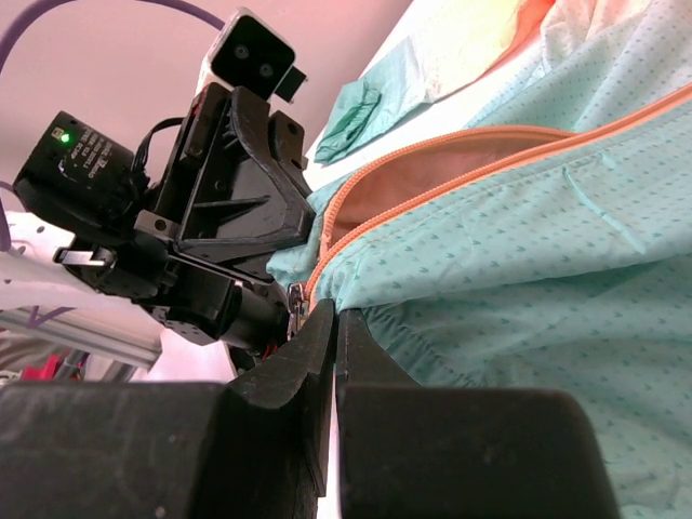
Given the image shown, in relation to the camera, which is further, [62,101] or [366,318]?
[62,101]

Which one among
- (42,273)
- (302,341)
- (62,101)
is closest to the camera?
(302,341)

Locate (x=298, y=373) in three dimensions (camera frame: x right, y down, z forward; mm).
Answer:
(-9, 22, 85)

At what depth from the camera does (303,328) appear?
11.6 cm

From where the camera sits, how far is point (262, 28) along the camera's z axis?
0.857ft

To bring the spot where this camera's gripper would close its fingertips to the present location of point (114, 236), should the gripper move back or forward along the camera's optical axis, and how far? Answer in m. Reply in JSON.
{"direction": "forward", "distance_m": 0.144}

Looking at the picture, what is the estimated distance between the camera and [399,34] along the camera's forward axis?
0.641 meters

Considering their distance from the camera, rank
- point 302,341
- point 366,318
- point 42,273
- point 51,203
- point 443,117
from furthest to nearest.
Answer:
point 443,117 > point 42,273 > point 51,203 > point 366,318 > point 302,341

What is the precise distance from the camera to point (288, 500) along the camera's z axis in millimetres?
62

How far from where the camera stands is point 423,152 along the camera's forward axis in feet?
0.596

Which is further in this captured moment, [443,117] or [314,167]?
[314,167]

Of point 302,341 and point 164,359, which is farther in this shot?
point 164,359

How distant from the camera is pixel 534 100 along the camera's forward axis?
12.79 inches

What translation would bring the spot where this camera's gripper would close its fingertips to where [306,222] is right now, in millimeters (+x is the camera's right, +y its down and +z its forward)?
(-10, -35, 25)

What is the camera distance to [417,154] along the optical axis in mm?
181

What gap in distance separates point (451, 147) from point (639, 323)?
0.337ft

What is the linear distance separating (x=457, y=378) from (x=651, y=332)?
78 millimetres

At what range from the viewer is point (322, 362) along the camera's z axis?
91mm

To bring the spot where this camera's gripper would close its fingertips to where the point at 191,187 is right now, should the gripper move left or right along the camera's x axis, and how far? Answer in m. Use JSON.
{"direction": "left", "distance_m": 0.079}

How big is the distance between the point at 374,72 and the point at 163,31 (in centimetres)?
29.9

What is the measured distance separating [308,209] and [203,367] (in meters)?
0.477

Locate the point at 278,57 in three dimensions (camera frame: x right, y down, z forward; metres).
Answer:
(-0.043, -0.130, 0.272)

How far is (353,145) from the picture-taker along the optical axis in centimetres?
58.1

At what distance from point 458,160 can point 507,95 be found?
0.250 meters

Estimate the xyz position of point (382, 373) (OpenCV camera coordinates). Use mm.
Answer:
(7, 22, 84)

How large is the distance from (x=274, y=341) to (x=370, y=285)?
1.182 ft

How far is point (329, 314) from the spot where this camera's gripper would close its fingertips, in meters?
0.021
